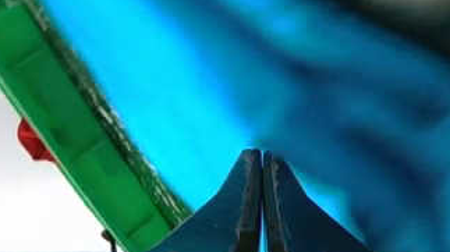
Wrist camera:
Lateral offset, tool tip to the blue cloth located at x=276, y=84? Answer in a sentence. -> The side offset from the fingertips to the blue cloth located at x=276, y=84 works out to 0.2 inches to the right.
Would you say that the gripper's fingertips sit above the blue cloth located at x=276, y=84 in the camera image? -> No.
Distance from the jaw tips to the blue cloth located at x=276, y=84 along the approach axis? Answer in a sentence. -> Along the gripper's pointing direction, the blue cloth located at x=276, y=84 lies ahead of the fingertips by 0.8 inches.
